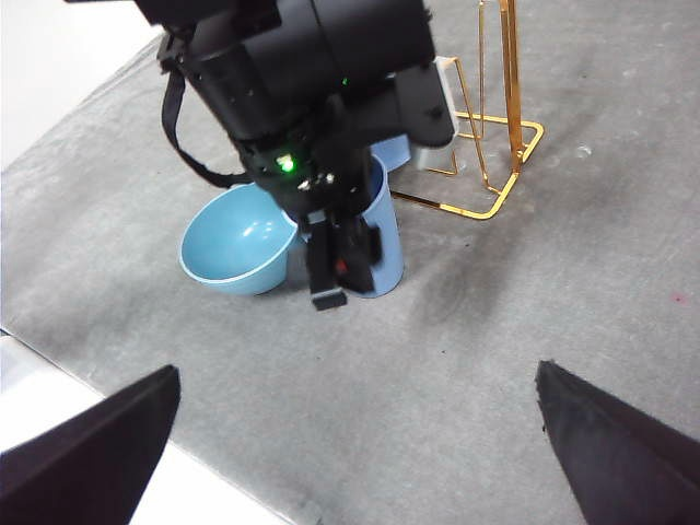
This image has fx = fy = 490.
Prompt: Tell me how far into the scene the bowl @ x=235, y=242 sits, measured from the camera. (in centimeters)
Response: Close to 49.0 cm.

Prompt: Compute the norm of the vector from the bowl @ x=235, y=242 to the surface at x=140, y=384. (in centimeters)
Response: Roughly 39.0 cm.

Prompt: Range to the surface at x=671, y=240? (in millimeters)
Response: Depth: 367 mm.

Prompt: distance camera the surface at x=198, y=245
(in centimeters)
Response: Roughly 46.8 cm from the viewpoint.

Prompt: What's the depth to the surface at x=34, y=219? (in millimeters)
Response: About 677 mm.

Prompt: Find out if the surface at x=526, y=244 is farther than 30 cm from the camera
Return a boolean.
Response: True

